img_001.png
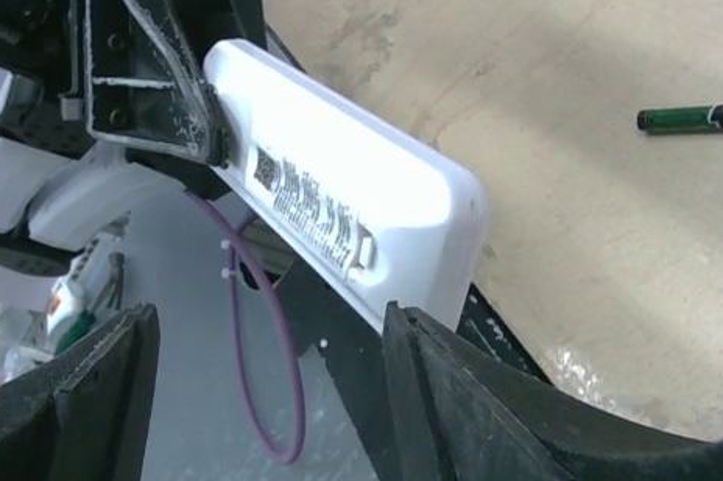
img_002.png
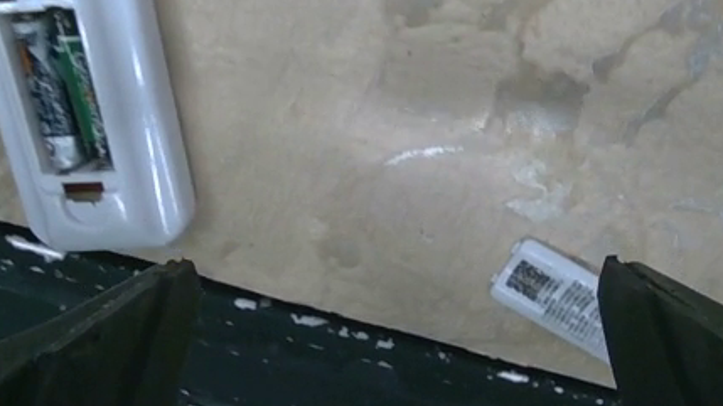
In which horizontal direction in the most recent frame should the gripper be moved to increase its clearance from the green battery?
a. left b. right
b. right
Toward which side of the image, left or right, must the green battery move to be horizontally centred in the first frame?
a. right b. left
b. left
